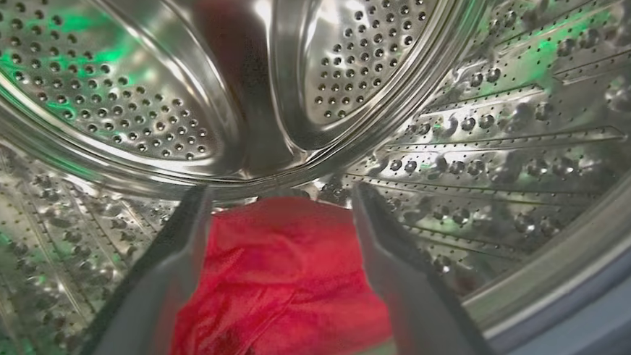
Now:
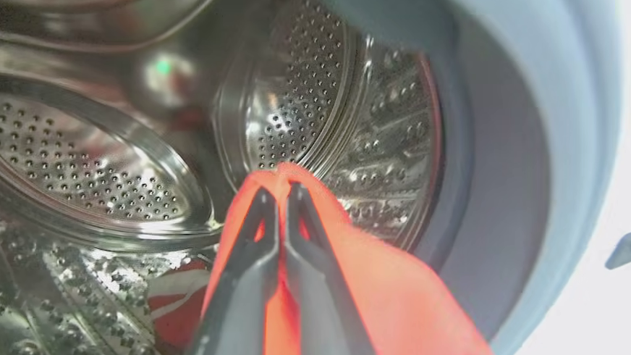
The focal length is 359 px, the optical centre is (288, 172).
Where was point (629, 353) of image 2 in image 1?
out of view
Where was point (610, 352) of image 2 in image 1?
out of view
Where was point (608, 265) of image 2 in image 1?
out of view
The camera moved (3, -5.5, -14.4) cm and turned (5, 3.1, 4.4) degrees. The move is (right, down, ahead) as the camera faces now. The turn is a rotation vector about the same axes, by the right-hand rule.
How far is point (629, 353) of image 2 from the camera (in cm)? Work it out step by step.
Match in image 1: out of view, so can't triangulate
Depth ≈ 21.0 cm
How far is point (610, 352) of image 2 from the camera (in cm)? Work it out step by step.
Match in image 1: out of view, so can't triangulate
Depth ≈ 21.6 cm
